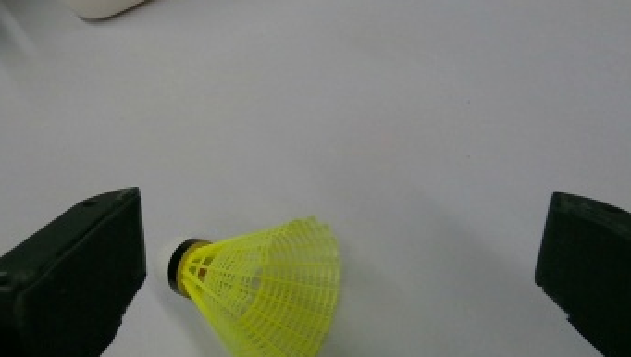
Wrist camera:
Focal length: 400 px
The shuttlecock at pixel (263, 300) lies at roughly 18.2 centimetres from the camera.
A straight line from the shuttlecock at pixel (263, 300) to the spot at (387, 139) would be 11.6 centimetres long.
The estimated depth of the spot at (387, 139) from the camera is 23.8 centimetres.
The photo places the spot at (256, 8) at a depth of 34.1 centimetres.
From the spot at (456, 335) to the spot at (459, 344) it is 0.4 centimetres.
